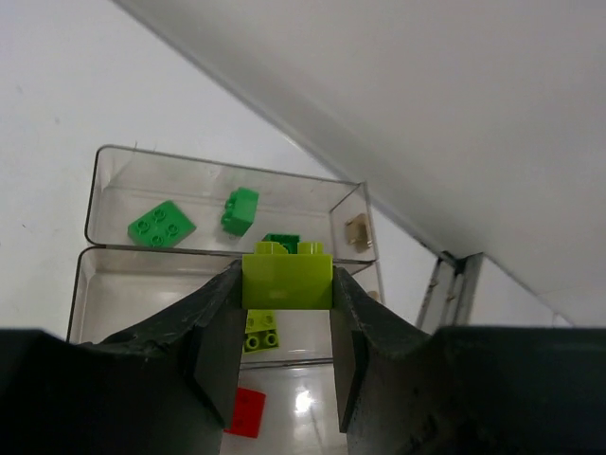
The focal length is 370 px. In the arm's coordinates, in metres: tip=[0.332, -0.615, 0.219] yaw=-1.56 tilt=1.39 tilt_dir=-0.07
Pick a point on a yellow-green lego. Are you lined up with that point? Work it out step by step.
Yellow-green lego: at (280, 280)
Spot straight below the gripper: (287, 272)
Gap right in the picture ≈ -0.009 m
Gap up in the picture ≈ -0.010 m
Picture right, in the arm's axes = (cos(yaw), sin(yaw)) = (cos(-1.56), sin(-1.56)) = (0.011, -1.000)
Picture up, in the arm's axes = (-sin(yaw), cos(yaw)) = (1.000, 0.011)
Move = gap right × picture right + gap up × picture up = -0.009 × (0.011, -1.000) + (-0.010) × (1.000, 0.011) = (-0.010, 0.009) m
Goal = tip + move = (0.332, -0.615) + (-0.010, 0.009) = (0.322, -0.606) m
Distance to move = √((-0.010)² + 0.009²) = 0.013 m
Lined up (within 0.02 m)? 0.013 < 0.02, so yes
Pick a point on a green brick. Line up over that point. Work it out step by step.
Green brick: at (240, 206)
Spot straight below the gripper: (287, 272)
Gap right in the picture ≈ 0.013 m (measured parallel to the ground, though from here the point appears left of the landing spot)
Gap up in the picture ≈ 0.116 m
Picture right, in the arm's axes = (cos(yaw), sin(yaw)) = (cos(-1.56), sin(-1.56)) = (0.011, -1.000)
Picture up, in the arm's axes = (-sin(yaw), cos(yaw)) = (1.000, 0.011)
Move = gap right × picture right + gap up × picture up = 0.013 × (0.011, -1.000) + 0.116 × (1.000, 0.011) = (0.116, -0.012) m
Goal = tip + move = (0.332, -0.615) + (0.116, -0.012) = (0.448, -0.627) m
Distance to move = √(0.116² + (-0.012)²) = 0.117 m
Already lined up (within 0.02 m)? 0.117 ≥ 0.02, so no
